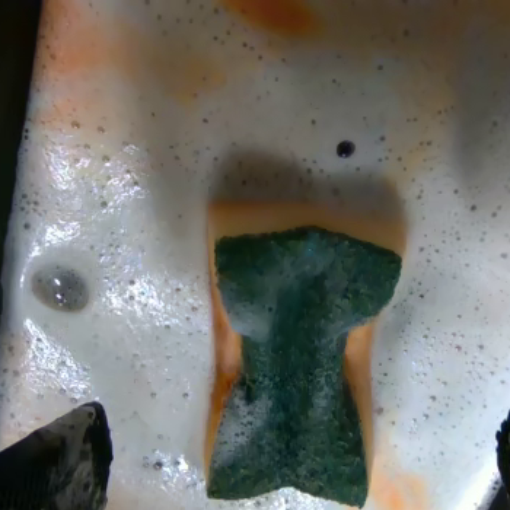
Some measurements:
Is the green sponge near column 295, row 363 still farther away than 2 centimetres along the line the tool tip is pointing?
Yes.
